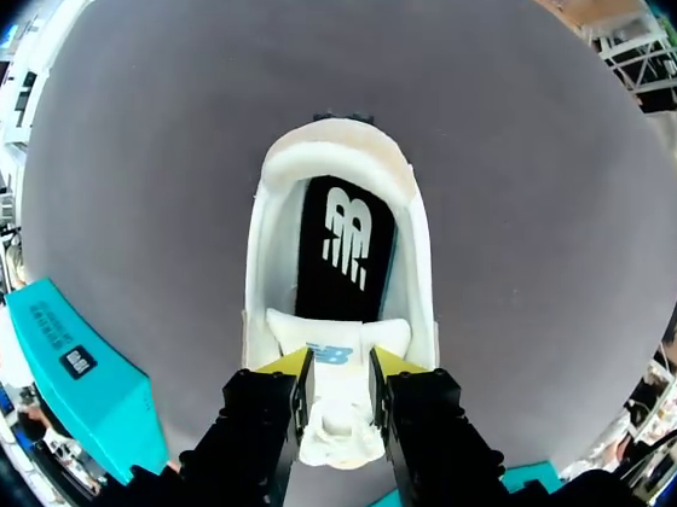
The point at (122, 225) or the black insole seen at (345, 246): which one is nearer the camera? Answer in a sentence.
For the point at (122, 225) versus the black insole seen at (345, 246), closer to the camera is the black insole seen at (345, 246).
